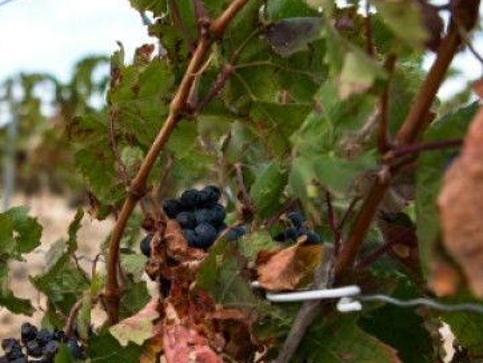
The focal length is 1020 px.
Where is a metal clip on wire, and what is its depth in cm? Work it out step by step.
Position in the image: (322, 294)
Edges: (254, 284), (360, 294)
Apparent size = sqrt((360 - 254)^2 + (294 - 284)^2) = 106 px
Actual size ≈ 7.3 cm
Depth = focal length * actual size / apparent size = 1020 * 7.3 / 106 = 70.2 cm
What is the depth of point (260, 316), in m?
0.77
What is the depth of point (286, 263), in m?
0.71
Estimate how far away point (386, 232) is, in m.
0.77
